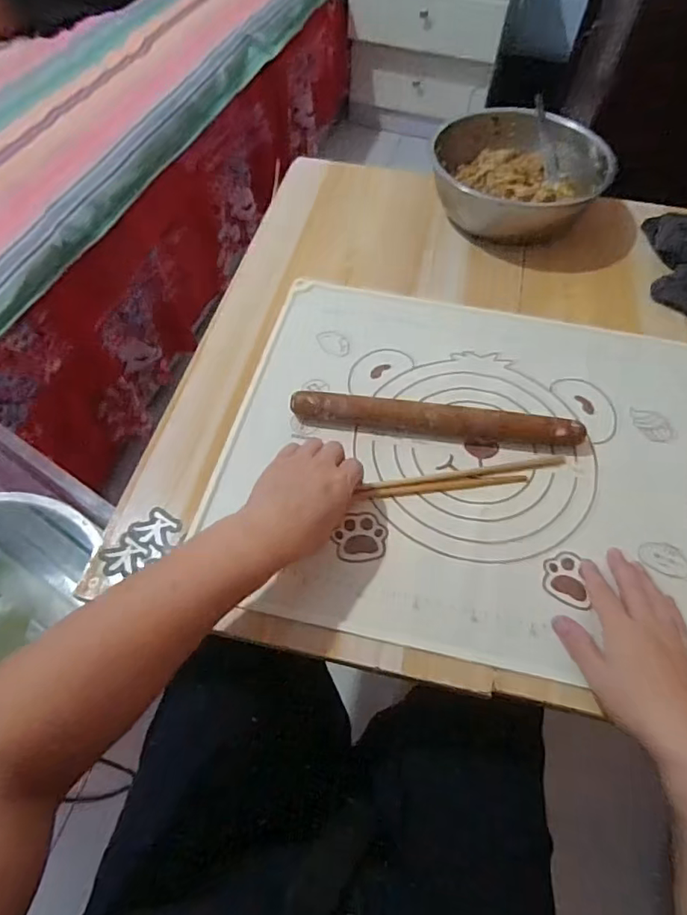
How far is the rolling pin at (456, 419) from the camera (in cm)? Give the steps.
Edge pixels: (290, 405), (585, 438)
Real size ~ 29.0 cm
Size in pixels = sqrt((585 - 290)**2 + (438 - 405)**2) = 297 px
Focal length ~ 550 px
Depth = focal length * real size / size in pixels = 550 * 29.0 / 297 = 53.7 cm
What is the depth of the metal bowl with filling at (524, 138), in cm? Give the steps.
Edge pixels: (432, 174), (616, 174)
Real size ~ 24.4 cm
Size in pixels = 616 - 432 = 184 px
Depth = focal length * real size / size in pixels = 550 * 24.4 / 184 = 72.9 cm
